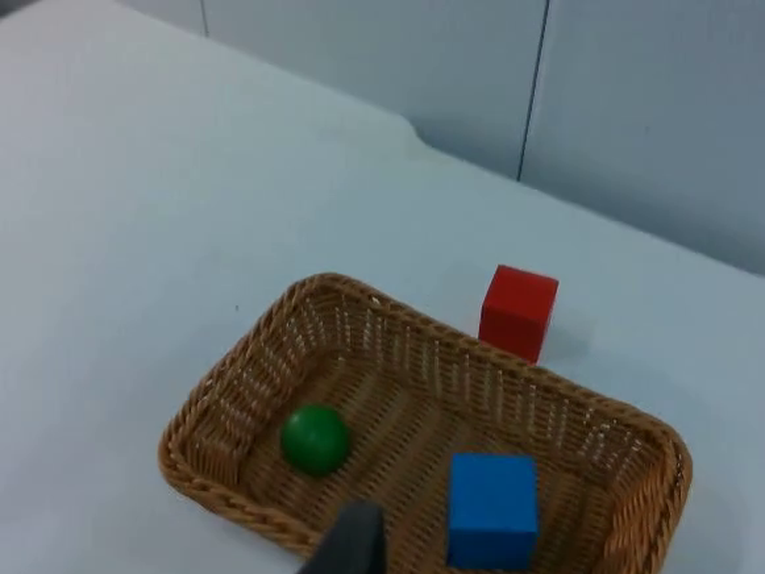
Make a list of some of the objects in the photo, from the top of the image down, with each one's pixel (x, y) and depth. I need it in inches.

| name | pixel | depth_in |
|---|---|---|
| red cube | [516, 307] | 23.4 |
| green ball | [315, 440] | 20.5 |
| blue cube | [493, 516] | 18.1 |

